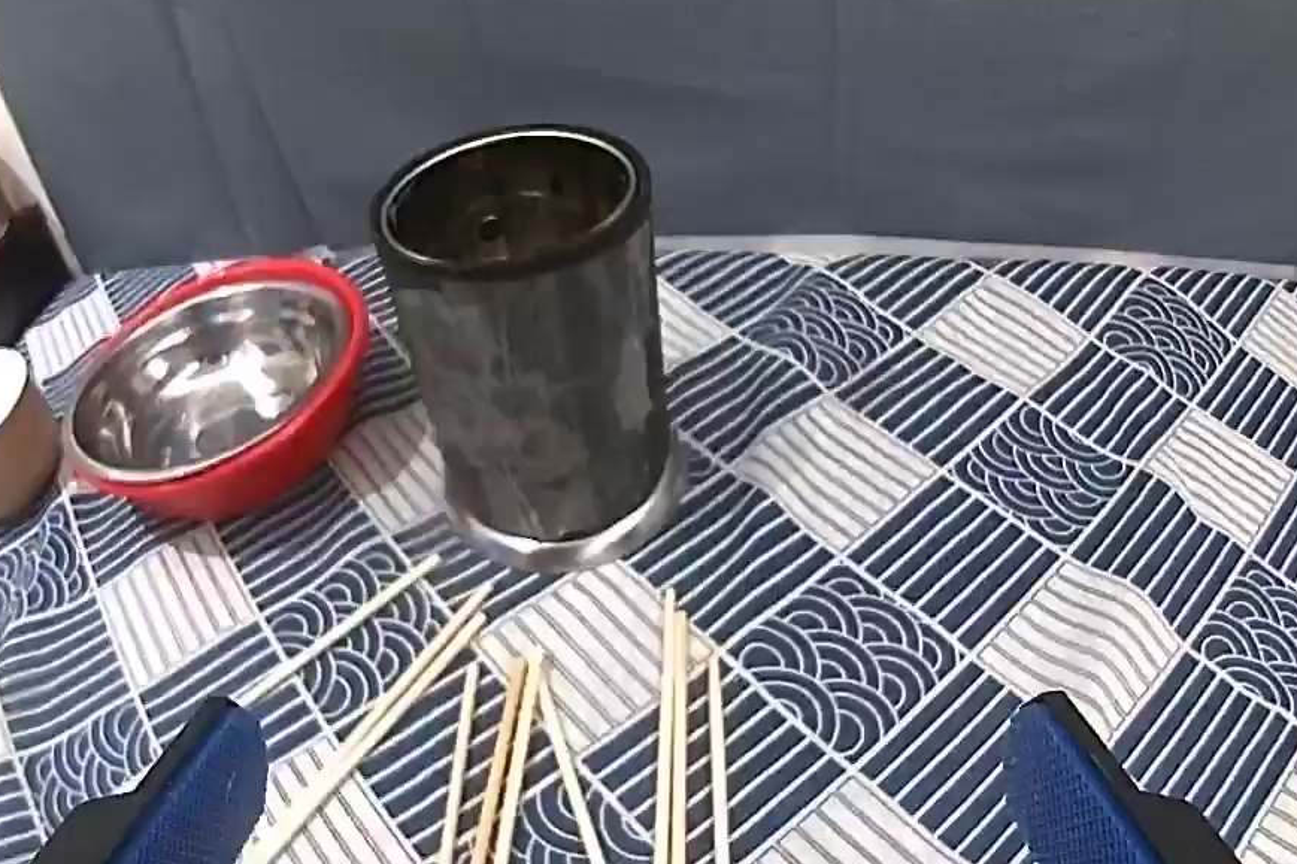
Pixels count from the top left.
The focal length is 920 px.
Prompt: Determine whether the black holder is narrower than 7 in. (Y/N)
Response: Y.

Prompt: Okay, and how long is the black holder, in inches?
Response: The overall length of the black holder works out to 7.7 in.

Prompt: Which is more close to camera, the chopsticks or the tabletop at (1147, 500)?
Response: Of the tabletop and the chopsticks, the one nearer the lens is the chopsticks.

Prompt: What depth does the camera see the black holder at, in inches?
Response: Seen from the camera, the black holder lies at a depth of 13.1 in.

